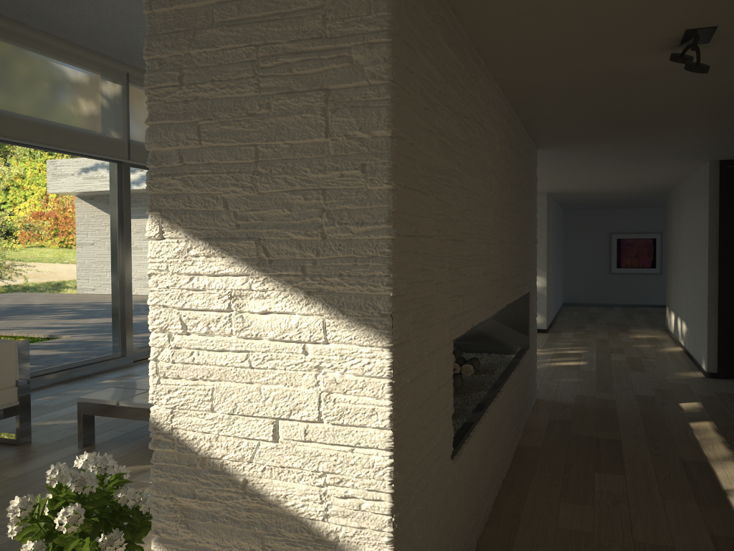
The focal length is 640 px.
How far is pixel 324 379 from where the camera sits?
1.54 m

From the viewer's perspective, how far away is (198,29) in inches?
64.7

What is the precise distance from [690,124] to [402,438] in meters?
3.38

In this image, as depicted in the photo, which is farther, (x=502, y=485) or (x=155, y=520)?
(x=502, y=485)

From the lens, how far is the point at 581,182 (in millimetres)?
7512

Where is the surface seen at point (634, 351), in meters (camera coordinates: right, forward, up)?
(3.06, 7.26, -0.96)

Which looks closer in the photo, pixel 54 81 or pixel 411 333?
pixel 411 333

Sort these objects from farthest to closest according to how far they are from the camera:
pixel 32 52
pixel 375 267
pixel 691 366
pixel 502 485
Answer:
pixel 691 366 > pixel 32 52 > pixel 502 485 > pixel 375 267

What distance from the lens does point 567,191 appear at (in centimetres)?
876

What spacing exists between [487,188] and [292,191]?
1.36 metres

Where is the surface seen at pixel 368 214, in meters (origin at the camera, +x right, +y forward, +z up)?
(0.00, 1.49, 0.12)

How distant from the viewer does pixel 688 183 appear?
22.9 ft

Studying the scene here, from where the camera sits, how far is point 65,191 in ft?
18.9

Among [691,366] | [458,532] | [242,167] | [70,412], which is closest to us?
[242,167]

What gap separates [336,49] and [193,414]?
996 mm

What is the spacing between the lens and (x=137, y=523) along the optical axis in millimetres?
2034

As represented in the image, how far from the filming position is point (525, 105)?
11.2 ft

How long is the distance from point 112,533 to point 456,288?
127 centimetres

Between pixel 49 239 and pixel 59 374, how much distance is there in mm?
1191

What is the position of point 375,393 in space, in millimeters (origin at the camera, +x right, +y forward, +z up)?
(19, 1496, -297)

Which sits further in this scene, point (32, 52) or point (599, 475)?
point (32, 52)

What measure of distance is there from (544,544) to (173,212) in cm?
195

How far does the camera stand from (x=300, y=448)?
61.9 inches
